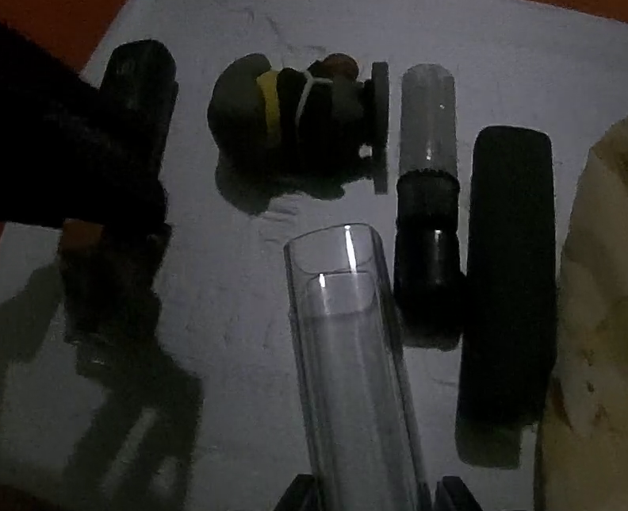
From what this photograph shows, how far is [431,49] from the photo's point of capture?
0.680ft

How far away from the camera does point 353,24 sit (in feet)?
0.717

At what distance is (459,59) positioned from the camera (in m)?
0.204

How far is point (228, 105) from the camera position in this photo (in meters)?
0.174

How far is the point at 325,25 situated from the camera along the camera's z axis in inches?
8.68

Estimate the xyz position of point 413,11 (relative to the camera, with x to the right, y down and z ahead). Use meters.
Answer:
(0.036, -0.098, 0.218)

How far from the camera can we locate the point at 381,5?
0.222m

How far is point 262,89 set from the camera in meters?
0.174

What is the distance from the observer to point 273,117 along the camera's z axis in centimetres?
17.5

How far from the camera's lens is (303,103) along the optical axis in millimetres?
172
